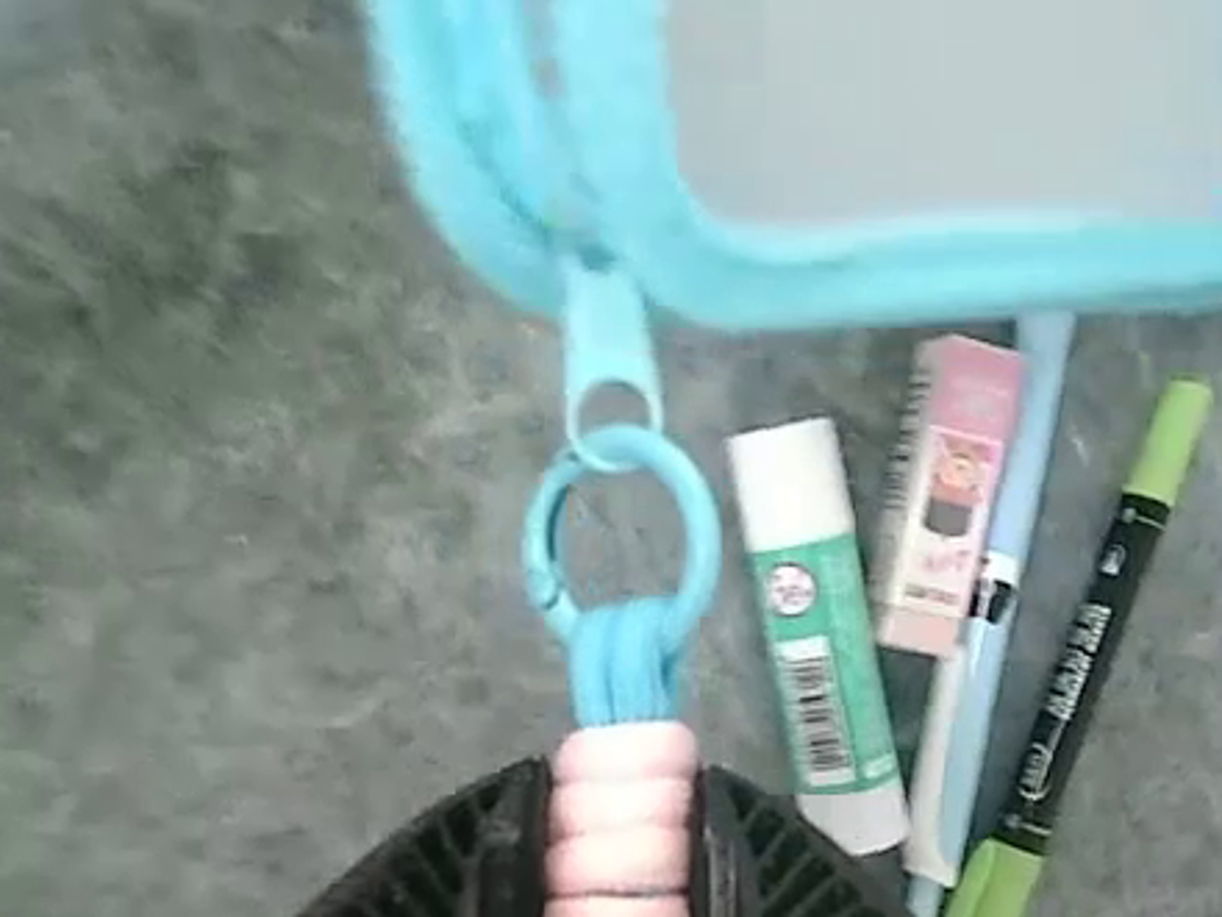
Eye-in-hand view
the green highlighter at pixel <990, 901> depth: 24.9 centimeters.
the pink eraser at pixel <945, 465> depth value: 23.6 centimeters.
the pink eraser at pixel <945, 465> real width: 2.0 centimeters.
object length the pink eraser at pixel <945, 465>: 6.0 centimeters.
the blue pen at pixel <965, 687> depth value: 24.9 centimeters.
